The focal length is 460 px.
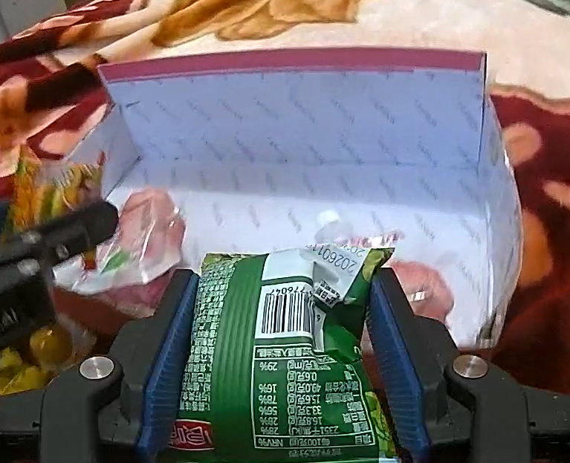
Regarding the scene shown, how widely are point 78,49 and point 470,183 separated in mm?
482

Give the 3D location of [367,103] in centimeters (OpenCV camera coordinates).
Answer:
(5.1, -7.8, 27.2)

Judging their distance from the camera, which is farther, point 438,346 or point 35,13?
point 35,13

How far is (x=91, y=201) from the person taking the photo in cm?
18.1

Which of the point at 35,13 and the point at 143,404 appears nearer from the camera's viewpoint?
the point at 143,404

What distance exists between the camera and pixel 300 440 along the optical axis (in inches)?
3.39

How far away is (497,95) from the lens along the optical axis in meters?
0.34

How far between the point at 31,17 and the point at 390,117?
4.989 ft

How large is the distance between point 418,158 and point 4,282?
0.838ft

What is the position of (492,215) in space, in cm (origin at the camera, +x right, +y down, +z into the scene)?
(11.8, -0.6, 24.2)

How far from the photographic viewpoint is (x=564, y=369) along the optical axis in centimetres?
17.6

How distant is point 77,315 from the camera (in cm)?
23.6

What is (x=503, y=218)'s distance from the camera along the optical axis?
0.21 meters

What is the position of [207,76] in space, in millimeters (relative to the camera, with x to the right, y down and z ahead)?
(-52, -102, 291)

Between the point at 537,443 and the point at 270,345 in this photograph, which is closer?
the point at 537,443

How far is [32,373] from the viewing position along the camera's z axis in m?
0.22

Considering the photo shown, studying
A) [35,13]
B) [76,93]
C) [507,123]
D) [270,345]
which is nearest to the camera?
[270,345]

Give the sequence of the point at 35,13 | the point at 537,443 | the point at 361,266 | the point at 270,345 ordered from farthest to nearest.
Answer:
the point at 35,13 > the point at 361,266 > the point at 270,345 > the point at 537,443

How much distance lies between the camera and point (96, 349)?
0.804 feet

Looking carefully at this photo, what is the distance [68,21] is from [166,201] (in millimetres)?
457

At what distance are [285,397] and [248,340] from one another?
15mm

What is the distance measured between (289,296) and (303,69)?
0.20 metres

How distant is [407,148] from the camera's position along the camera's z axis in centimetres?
29.0
